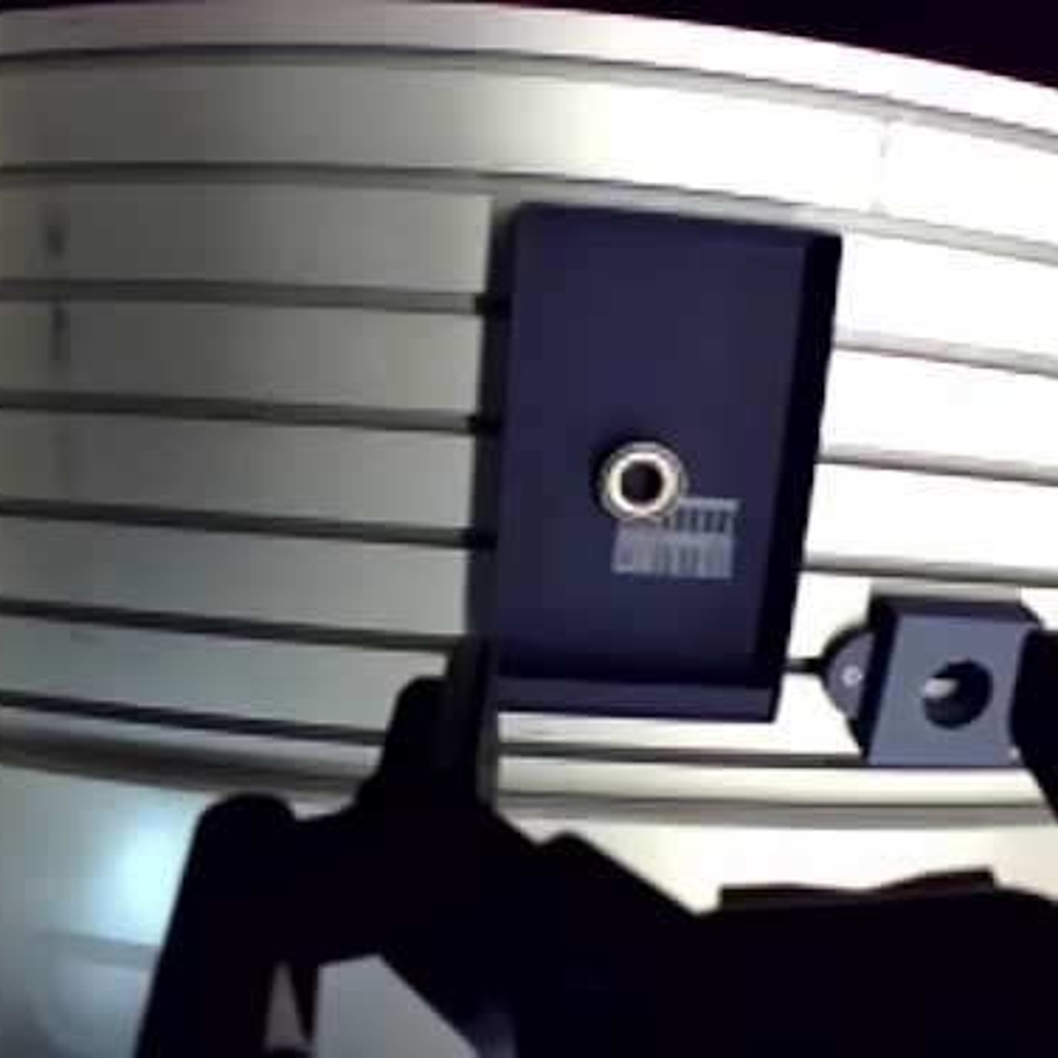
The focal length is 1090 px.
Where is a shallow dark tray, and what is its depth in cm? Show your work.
Pixel: (651, 308)
Endpoints: (627, 715), (667, 216)
Apparent span = sqrt((667 - 627)^2 + (715 - 216)^2) = 501 px
Actual span ≈ 20.7 cm
Depth = focal length * actual span / apparent span = 1090 * 20.7 / 501 = 45.0 cm
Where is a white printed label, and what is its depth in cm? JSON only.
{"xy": [679, 541], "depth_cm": 45.6}
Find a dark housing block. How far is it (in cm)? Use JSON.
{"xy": [901, 730], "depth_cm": 46.9}
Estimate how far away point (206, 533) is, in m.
0.454
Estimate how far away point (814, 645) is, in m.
0.481
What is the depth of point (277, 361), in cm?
43.1
